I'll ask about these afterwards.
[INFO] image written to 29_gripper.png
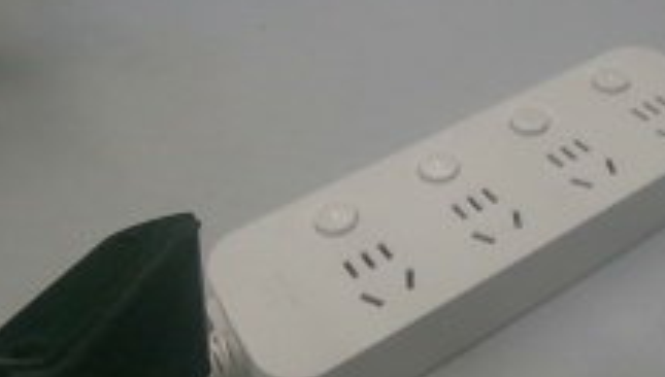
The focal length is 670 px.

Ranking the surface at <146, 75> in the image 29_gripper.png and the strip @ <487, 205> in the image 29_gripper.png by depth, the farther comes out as the surface at <146, 75> in the image 29_gripper.png.
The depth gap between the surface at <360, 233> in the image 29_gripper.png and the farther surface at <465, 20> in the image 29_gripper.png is 14.5 cm.
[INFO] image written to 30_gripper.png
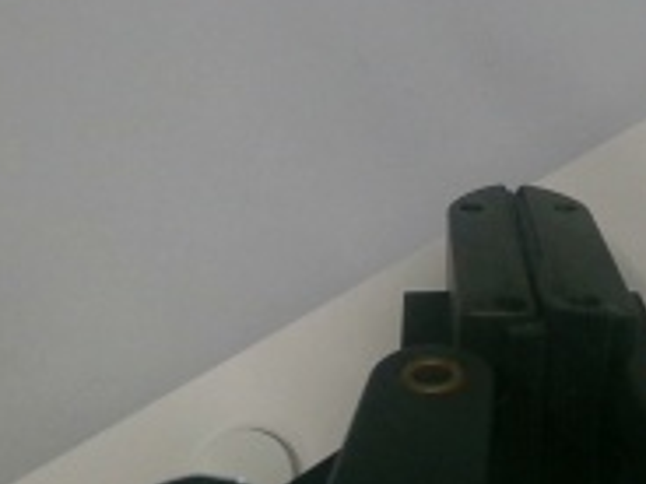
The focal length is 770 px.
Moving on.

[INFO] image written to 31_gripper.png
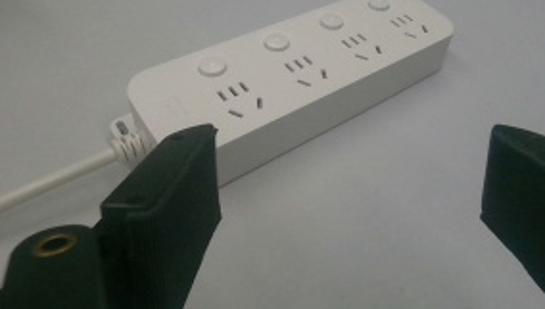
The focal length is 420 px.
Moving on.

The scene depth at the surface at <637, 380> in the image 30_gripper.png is 6.8 cm.
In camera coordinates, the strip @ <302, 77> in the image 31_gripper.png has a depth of 22.3 cm.
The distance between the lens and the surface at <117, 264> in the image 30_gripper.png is 15.6 cm.
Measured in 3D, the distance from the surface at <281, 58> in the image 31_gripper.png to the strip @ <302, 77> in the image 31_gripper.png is 1.9 cm.
